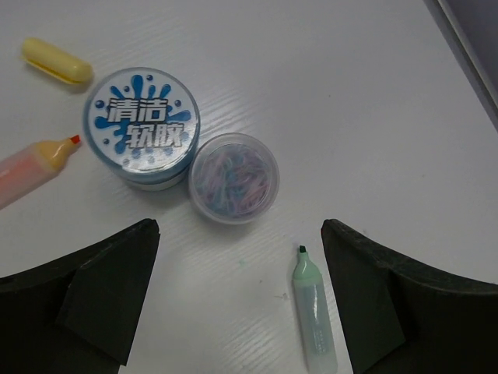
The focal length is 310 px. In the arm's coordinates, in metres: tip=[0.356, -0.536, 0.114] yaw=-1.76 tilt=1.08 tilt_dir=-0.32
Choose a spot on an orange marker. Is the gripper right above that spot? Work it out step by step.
Orange marker: pixel (31, 167)
Going straight down, the gripper lands at: (215, 232)
Error right in the image: about -0.128 m
Error up in the image: about 0.042 m
Image right, in the arm's axes = (cos(yaw), sin(yaw)) = (cos(-1.76), sin(-1.76)) = (-0.188, -0.982)
Image up, in the arm's axes = (-sin(yaw), cos(yaw)) = (0.982, -0.188)
Move = error right * image right + error up * image up = -0.128 * (-0.188, -0.982) + 0.042 * (0.982, -0.188) = (0.065, 0.118) m
New position = tip + move = (0.356, -0.536) + (0.065, 0.118) = (0.421, -0.418) m
Length of the move = sqrt(0.065^2 + 0.118^2) = 0.135 m
Lined up (within 0.02 m)? 0.135 >= 0.02, so no
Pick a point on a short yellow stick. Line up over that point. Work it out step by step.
Short yellow stick: pixel (57, 61)
Going straight down, the gripper lands at: (215, 232)
Error right in the image: about -0.116 m
Error up in the image: about 0.116 m
Image right, in the arm's axes = (cos(yaw), sin(yaw)) = (cos(-1.76), sin(-1.76)) = (-0.188, -0.982)
Image up, in the arm's axes = (-sin(yaw), cos(yaw)) = (0.982, -0.188)
Move = error right * image right + error up * image up = -0.116 * (-0.188, -0.982) + 0.116 * (0.982, -0.188) = (0.136, 0.092) m
New position = tip + move = (0.356, -0.536) + (0.136, 0.092) = (0.492, -0.444) m
Length of the move = sqrt(0.136^2 + 0.092^2) = 0.164 m
Already lined up (within 0.02 m)? 0.164 >= 0.02, so no
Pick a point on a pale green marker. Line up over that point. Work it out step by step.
Pale green marker: pixel (315, 312)
Going straight down, the gripper lands at: (215, 232)
Error right in the image: about 0.079 m
Error up in the image: about -0.063 m
Image right, in the arm's axes = (cos(yaw), sin(yaw)) = (cos(-1.76), sin(-1.76)) = (-0.188, -0.982)
Image up, in the arm's axes = (-sin(yaw), cos(yaw)) = (0.982, -0.188)
Move = error right * image right + error up * image up = 0.079 * (-0.188, -0.982) + (-0.063) * (0.982, -0.188) = (-0.077, -0.066) m
New position = tip + move = (0.356, -0.536) + (-0.077, -0.066) = (0.279, -0.602) m
Length of the move = sqrt((-0.077)^2 + (-0.066)^2) = 0.101 m
Already lined up (within 0.02 m)? 0.101 >= 0.02, so no
